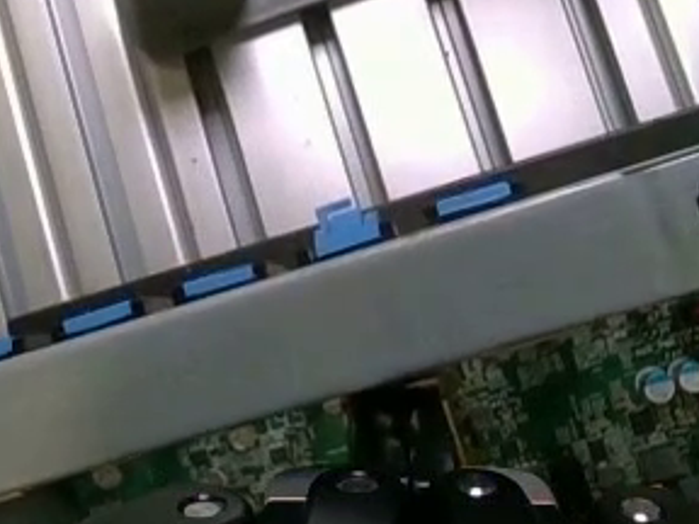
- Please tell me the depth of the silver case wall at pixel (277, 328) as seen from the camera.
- around 12.2 cm
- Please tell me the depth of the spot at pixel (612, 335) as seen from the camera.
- around 26.8 cm
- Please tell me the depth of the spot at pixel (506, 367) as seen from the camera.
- around 27.0 cm
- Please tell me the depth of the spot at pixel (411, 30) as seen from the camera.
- around 29.2 cm
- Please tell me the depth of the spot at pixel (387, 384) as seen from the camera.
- around 12.3 cm
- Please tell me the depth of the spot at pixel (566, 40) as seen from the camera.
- around 28.8 cm
